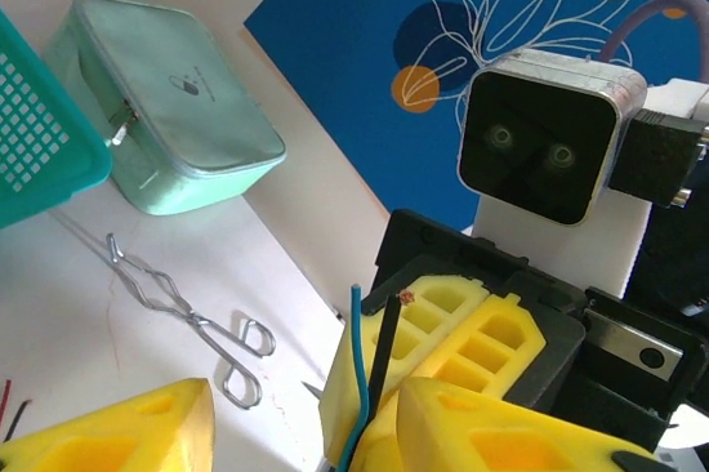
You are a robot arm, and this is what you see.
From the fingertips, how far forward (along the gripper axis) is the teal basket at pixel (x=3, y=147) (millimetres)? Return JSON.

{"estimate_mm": 350}

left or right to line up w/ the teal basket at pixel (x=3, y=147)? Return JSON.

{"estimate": "left"}

